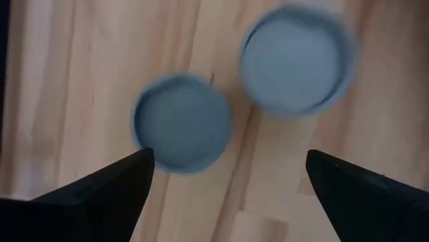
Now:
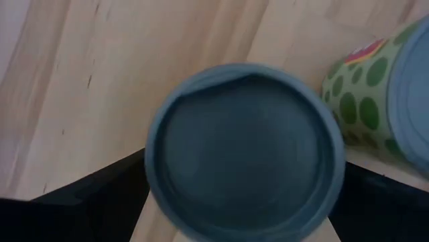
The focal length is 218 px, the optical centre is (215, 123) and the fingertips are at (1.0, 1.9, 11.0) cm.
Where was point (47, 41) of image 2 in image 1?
[61, 76]
